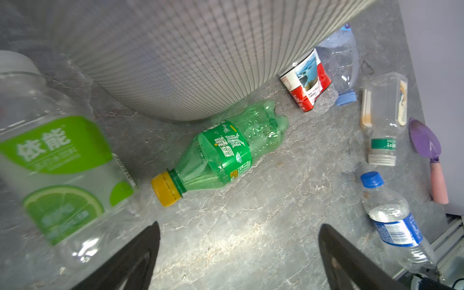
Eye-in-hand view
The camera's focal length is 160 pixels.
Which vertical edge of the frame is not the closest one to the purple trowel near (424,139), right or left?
left
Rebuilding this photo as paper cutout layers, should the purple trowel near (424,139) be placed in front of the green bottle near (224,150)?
no
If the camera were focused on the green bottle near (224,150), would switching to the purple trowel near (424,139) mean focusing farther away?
yes
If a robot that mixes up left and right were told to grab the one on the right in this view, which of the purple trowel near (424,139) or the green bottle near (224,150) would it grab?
the green bottle
